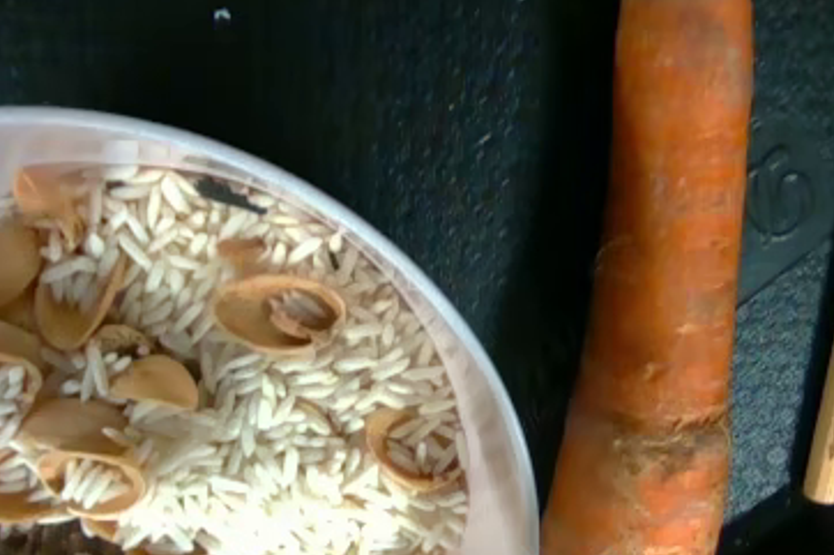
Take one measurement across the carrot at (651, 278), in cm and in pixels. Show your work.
Physical size ≈ 2.3 cm
Edge pixels: (594, 270), (736, 291)
Size in the image = √((736 - 594)² + (291 - 270)²) = 144 px
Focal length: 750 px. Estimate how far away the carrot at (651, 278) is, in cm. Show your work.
Distance from the camera = focal length · physical size / size in the image = 750 · 2.3 / 144 = 12.0 cm
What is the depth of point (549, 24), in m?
0.13
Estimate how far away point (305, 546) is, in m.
0.12
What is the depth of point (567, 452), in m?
0.13
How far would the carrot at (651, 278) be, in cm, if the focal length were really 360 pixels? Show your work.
Distance from the camera = focal length · physical size / size in the image = 360 · 2.3 / 144 = 5.7 cm
